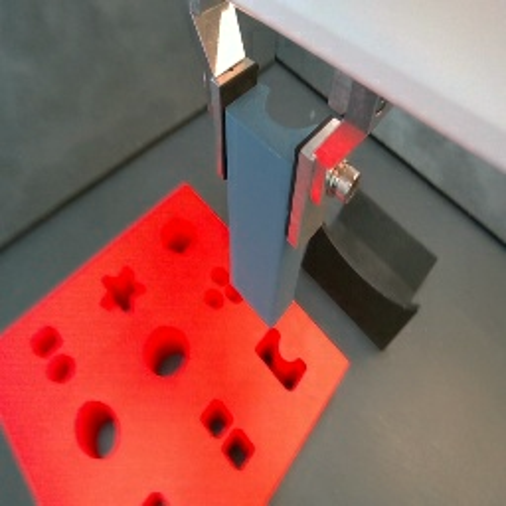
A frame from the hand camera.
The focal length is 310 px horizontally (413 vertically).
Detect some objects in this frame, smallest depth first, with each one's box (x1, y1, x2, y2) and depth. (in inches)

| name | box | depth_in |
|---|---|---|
| red board with holes | [0, 186, 348, 506] | 10.1 |
| black curved block | [302, 194, 435, 350] | 15.0 |

